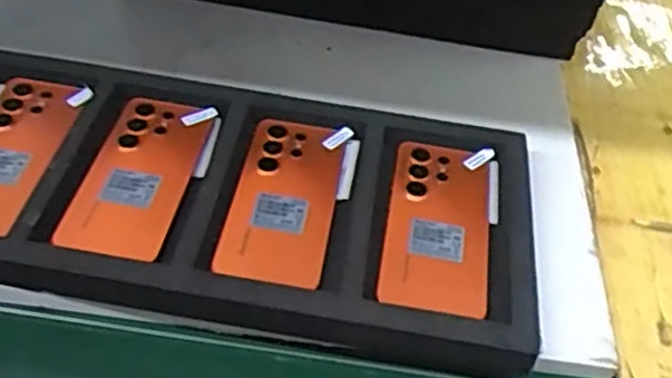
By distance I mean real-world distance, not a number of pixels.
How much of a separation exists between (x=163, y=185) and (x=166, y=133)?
6.0 cm

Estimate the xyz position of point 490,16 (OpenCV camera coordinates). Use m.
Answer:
(0.157, -0.175, 0.756)

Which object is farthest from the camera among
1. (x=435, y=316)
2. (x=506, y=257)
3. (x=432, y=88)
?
(x=432, y=88)

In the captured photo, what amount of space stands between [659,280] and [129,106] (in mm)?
452

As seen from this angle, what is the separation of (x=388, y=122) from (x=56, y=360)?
0.32 m

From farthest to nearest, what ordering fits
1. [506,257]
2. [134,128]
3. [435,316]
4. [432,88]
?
[432,88], [134,128], [506,257], [435,316]

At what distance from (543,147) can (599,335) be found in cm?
19.0

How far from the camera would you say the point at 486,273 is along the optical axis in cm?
53.9

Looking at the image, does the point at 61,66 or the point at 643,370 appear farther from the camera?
the point at 61,66

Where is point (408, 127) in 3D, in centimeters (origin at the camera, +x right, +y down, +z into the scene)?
(6.1, -5.2, 62.9)

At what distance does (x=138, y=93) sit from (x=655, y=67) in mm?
540

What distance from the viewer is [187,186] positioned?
57.8cm

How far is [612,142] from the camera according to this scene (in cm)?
69.9

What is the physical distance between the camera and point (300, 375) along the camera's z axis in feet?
1.64

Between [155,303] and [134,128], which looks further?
[134,128]

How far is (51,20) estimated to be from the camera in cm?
78.5

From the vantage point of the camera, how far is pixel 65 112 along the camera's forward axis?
62.7 centimetres

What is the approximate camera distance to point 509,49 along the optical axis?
2.545ft

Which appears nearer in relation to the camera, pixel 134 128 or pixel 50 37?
pixel 134 128

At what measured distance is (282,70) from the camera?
0.72 m

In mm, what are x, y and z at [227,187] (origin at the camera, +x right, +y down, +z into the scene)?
(-83, -1, 571)

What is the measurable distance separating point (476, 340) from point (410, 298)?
0.05 metres

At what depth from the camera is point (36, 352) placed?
0.50 meters
